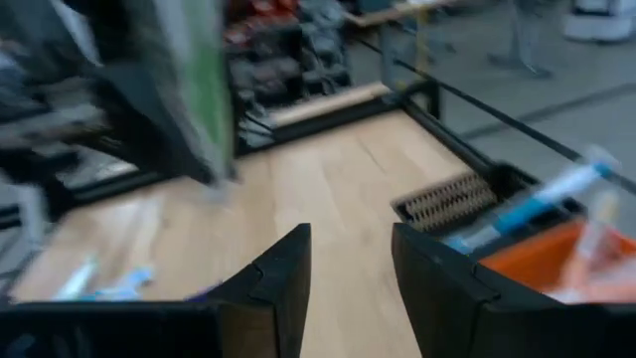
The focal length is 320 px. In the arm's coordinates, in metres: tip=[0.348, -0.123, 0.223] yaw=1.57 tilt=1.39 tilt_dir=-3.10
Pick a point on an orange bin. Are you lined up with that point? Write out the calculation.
Orange bin: pixel (531, 263)
Spot straight below the gripper: below the image
Error right in the image ≈ 0.144 m
Error up in the image ≈ 0.121 m
Image right, in the arm's axes = (cos(yaw), sin(yaw)) = (cos(1.57), sin(1.57)) = (0.001, 1.000)
Image up, in the arm's axes = (-sin(yaw), cos(yaw)) = (-1.000, 0.001)
Move = error right · image right + error up · image up = 0.144 · (0.001, 1.000) + 0.121 · (-1.000, 0.001) = (-0.121, 0.144) m
Goal = tip + move = (0.348, -0.123) + (-0.121, 0.144) = (0.227, 0.021) m
Length of the move = √((-0.121)² + 0.144²) = 0.188 m
Lined up (within 0.02 m)? 0.188 ≥ 0.02, so no
